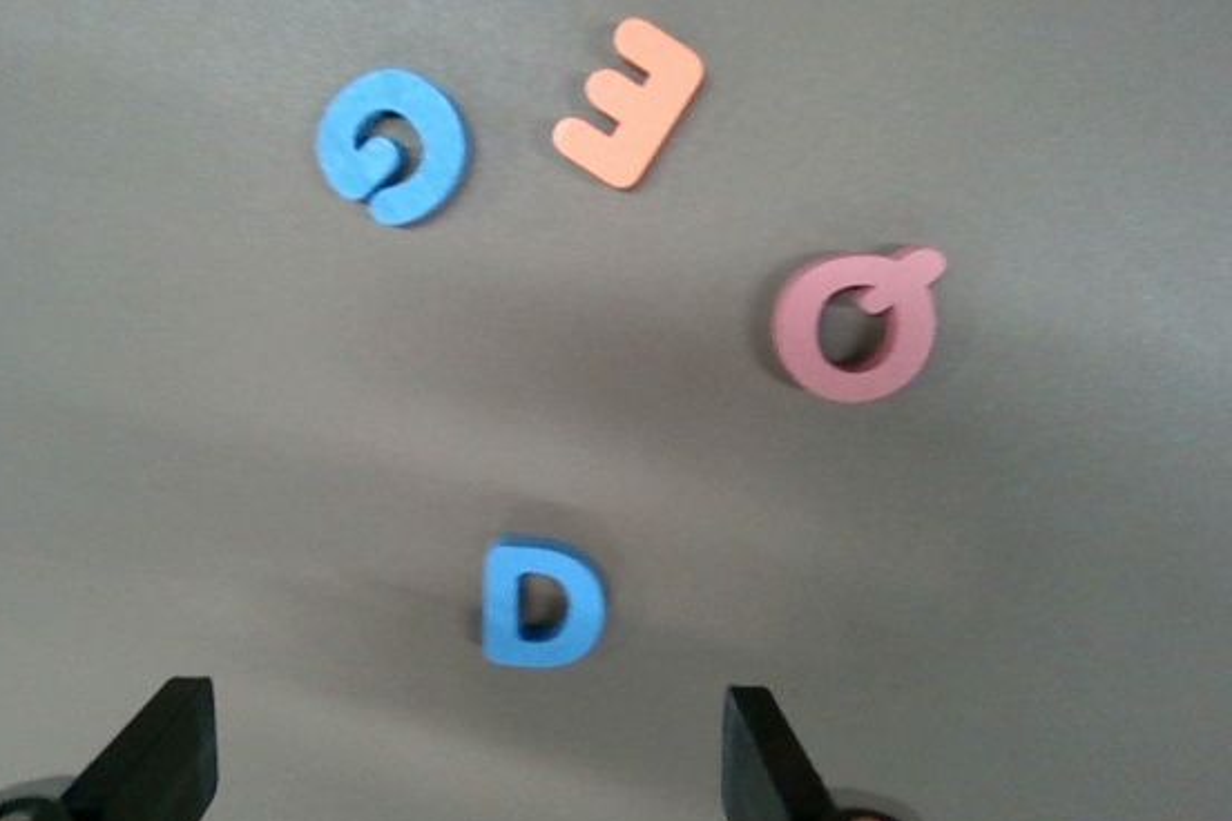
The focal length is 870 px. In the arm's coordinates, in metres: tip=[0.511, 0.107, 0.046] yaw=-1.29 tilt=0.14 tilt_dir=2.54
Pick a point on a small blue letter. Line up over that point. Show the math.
Small blue letter: pixel (509, 643)
Going straight down, the gripper lands at: (501, 623)
Offset right in the image ≈ 0.001 m
Offset up in the image ≈ -0.006 m
Image right, in the arm's axes = (cos(yaw), sin(yaw)) = (cos(-1.29), sin(-1.29)) = (0.277, -0.961)
Image up, in the arm's axes = (-sin(yaw), cos(yaw)) = (0.961, 0.277)
Move = offset right * image right + offset up * image up = 0.001 * (0.277, -0.961) + (-0.006) * (0.961, 0.277) = (-0.005, -0.003) m
New position = tip + move = (0.511, 0.107) + (-0.005, -0.003) = (0.506, 0.104) m
Length of the move = sqrt((-0.005)^2 + (-0.003)^2) = 0.006 m
Lined up already (within 0.02 m)? 0.006 < 0.02, so yes
